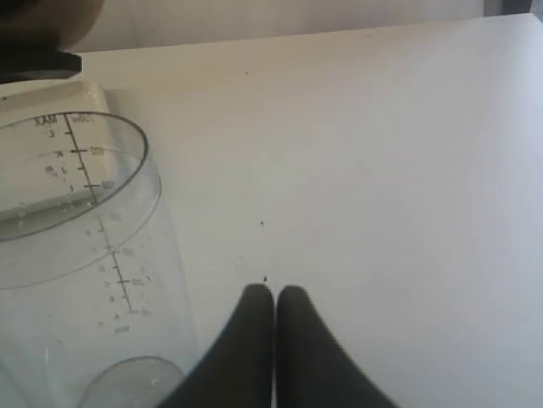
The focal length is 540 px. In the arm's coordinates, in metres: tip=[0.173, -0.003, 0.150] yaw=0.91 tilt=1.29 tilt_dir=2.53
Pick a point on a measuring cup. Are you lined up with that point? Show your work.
Measuring cup: pixel (50, 254)
Where the gripper would land if lowered straight down: below the picture
Error right in the picture ≈ -0.083 m
Error up in the picture ≈ 0.069 m
Picture right, in the arm's axes = (cos(yaw), sin(yaw)) = (cos(0.91), sin(0.91)) = (0.614, 0.790)
Picture up, in the arm's axes = (-sin(yaw), cos(yaw)) = (-0.790, 0.614)
Move = error right · picture right + error up · picture up = -0.083 · (0.614, 0.790) + 0.069 · (-0.790, 0.614) = (-0.105, -0.023) m
New position = tip + move = (0.173, -0.003) + (-0.105, -0.023) = (0.068, -0.026) m
Distance to move = √((-0.105)² + (-0.023)²) = 0.107 m
Lined up (within 0.02 m)? 0.107 ≥ 0.02, so no
